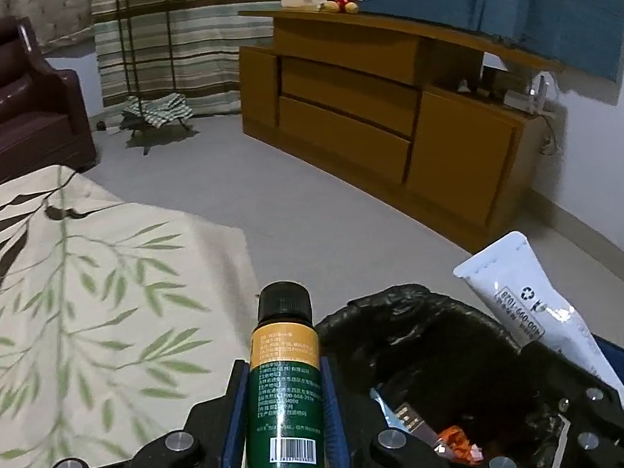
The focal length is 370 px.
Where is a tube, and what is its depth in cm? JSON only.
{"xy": [537, 308], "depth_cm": 12.6}
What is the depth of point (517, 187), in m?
1.06
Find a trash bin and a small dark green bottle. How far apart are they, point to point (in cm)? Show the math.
Trash bin: pixel (429, 333), depth ≈ 34.6 cm
Small dark green bottle: pixel (283, 399), depth ≈ 10.0 cm
Difference across the image ≈ 14.6 cm
Depth difference = 34.6 - 10.0 = 24.6 cm
Total distance = √(difference across the image² + depth difference²) = √(14.6² + 24.6²) = 28.6 cm
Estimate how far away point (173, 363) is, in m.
0.17
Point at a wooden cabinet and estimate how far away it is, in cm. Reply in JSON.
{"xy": [399, 117], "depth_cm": 109.8}
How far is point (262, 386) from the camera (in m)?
0.10
